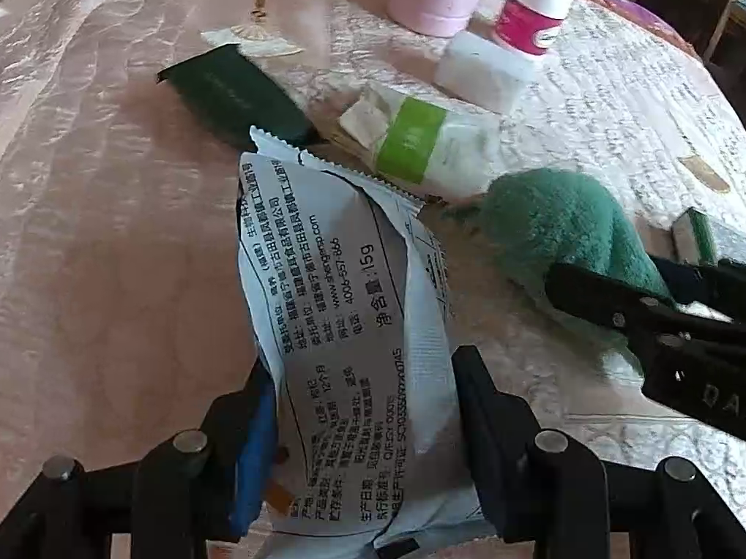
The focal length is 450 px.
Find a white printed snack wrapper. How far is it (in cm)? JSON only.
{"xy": [351, 268], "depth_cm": 10.5}
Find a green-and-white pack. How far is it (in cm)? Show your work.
Location: (424, 140)
Endpoints: (339, 123), (493, 165)
Apparent size = √((493 - 339)² + (165 - 123)²) = 160 px
Actual size ≈ 7.8 cm
Depth = focal length × actual size / apparent size = 450 × 7.8 / 160 = 21.9 cm
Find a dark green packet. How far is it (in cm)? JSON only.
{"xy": [234, 92], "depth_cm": 19.6}
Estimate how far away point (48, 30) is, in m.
0.246
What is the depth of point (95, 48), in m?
0.241
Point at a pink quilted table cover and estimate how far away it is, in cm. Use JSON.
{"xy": [0, 180], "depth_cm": 17.5}
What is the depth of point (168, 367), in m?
0.151
